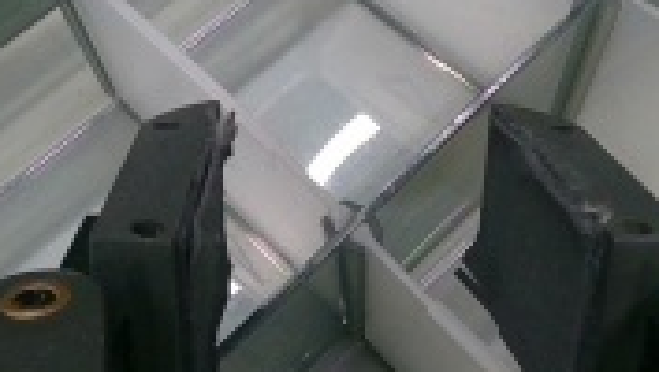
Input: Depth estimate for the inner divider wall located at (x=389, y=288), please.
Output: About 3.8 inches from the camera.
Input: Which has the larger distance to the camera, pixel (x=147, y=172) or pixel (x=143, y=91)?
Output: The more distant is pixel (x=143, y=91).
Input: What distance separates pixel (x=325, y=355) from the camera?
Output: Estimated at 5.0 inches.
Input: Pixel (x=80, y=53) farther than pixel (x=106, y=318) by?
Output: Roughly 3.7 inches.
